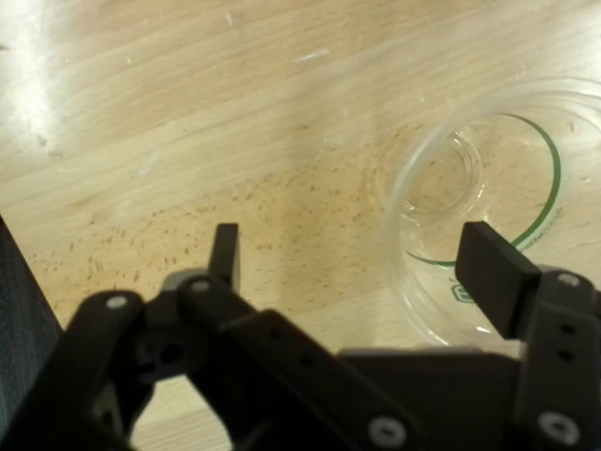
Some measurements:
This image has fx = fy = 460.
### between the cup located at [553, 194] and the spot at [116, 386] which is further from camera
the cup located at [553, 194]

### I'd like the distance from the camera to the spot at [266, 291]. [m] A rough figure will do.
About 0.27 m from the camera.

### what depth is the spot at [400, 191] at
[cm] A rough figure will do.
Roughly 25 cm.

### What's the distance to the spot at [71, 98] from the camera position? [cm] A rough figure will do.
I'd estimate 23 cm.

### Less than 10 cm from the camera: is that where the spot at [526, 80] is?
No

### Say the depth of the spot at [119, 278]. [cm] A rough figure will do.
Roughly 26 cm.

